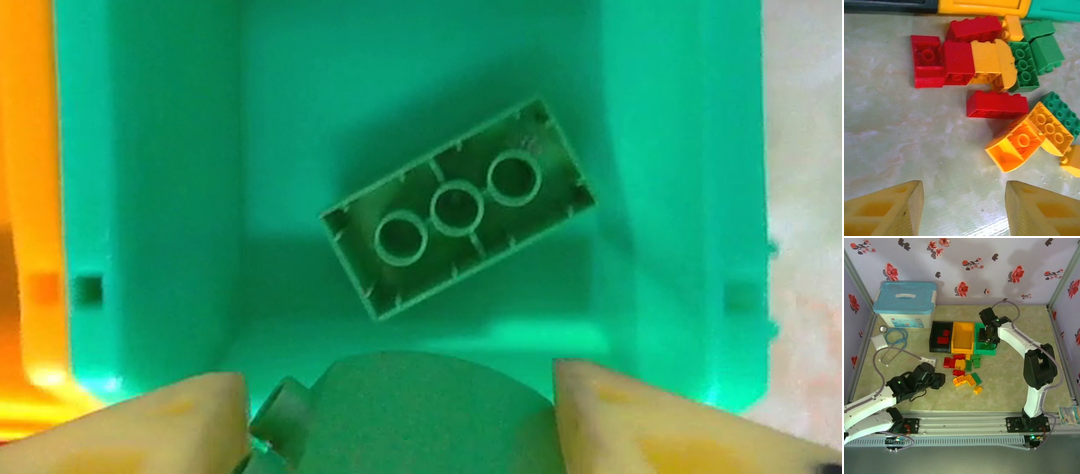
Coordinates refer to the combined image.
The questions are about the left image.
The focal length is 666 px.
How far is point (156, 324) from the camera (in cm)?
13.2
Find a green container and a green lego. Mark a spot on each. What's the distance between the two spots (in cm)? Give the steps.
Green container: at (136, 72), depth ≈ 12.8 cm
Green lego: at (411, 447), depth ≈ 7.7 cm
Offset across the image ≈ 7.0 cm
Depth offset = 12.8 − 7.7 = 5.1 cm
Straight-line distance = √(offset across the image² + depth offset²) = √(7.0² + 5.1²) = 8.7 cm
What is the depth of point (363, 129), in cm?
18.9
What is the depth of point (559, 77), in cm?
18.1
